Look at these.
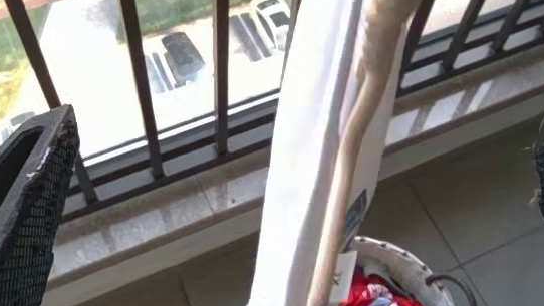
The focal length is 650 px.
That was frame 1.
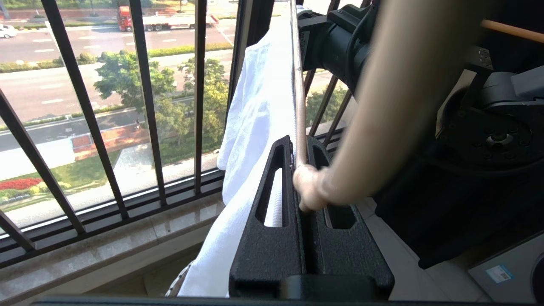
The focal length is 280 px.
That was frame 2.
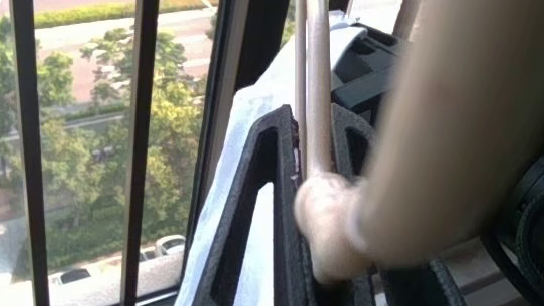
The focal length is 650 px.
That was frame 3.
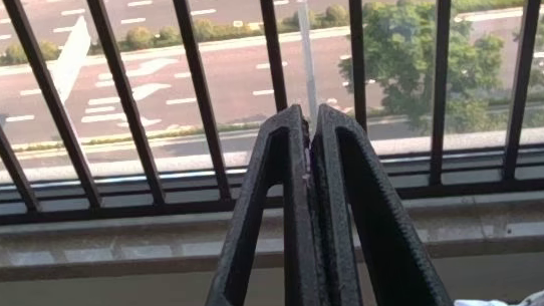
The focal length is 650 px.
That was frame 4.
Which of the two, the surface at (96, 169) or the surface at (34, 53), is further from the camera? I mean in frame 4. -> surface at (96, 169)
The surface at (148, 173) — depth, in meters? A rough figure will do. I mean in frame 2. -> 0.8
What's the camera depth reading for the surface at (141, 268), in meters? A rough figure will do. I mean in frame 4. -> 1.0
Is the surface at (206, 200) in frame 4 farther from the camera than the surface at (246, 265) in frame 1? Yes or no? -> no
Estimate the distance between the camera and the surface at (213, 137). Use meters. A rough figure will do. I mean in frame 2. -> 0.9
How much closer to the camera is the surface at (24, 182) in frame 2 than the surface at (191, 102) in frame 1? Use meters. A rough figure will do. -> 0.4
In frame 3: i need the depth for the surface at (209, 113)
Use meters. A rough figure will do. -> 0.8
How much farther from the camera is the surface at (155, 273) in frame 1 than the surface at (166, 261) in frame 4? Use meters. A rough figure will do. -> 0.2
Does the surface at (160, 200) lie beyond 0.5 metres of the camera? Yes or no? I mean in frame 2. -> yes
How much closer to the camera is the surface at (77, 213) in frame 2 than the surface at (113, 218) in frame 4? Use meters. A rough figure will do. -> 0.3
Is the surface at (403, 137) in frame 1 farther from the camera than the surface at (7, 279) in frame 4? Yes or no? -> yes
